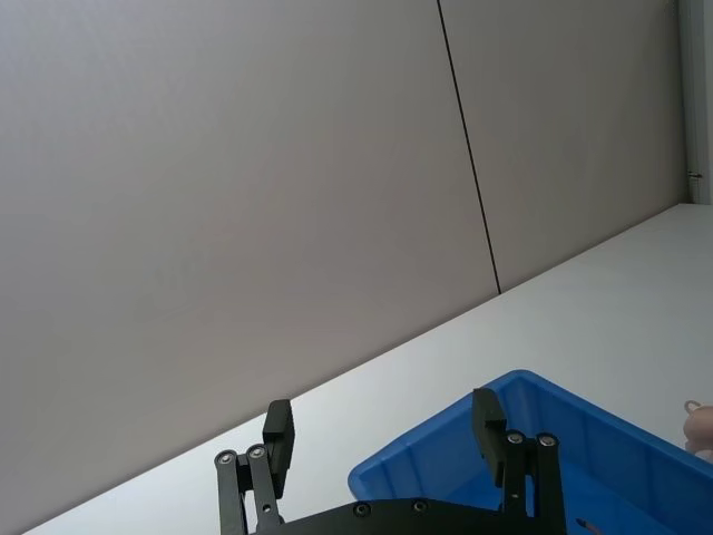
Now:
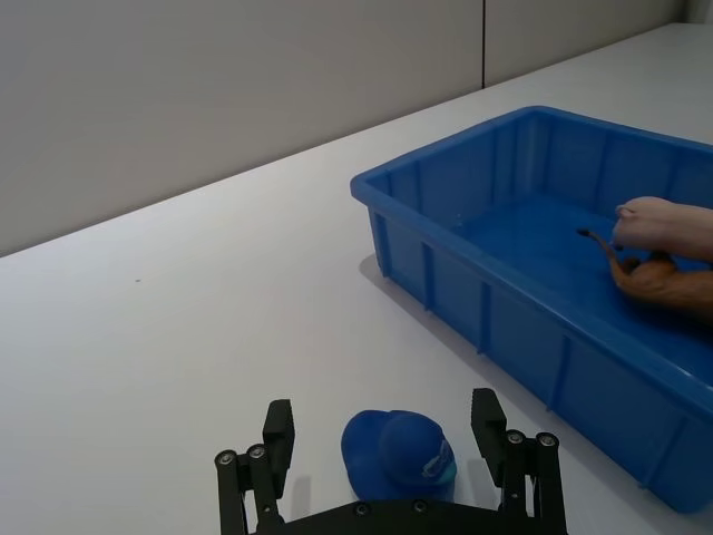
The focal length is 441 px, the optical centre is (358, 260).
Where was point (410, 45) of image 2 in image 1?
[423, 271]
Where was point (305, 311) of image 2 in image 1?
out of view
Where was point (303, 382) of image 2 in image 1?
out of view
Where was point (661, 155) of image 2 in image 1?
[632, 445]
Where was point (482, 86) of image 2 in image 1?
[498, 291]
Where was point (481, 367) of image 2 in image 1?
out of view
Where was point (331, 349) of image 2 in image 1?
out of view
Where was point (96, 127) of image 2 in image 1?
[156, 385]
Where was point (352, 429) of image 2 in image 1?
out of view
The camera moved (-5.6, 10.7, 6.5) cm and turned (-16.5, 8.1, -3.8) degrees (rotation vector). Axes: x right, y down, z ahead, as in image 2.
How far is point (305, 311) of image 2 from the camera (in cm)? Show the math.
In image 1: out of view, so can't triangulate
Depth ≈ 28.6 cm
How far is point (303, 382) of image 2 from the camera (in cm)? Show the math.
In image 1: out of view, so can't triangulate
Depth ≈ 23.8 cm
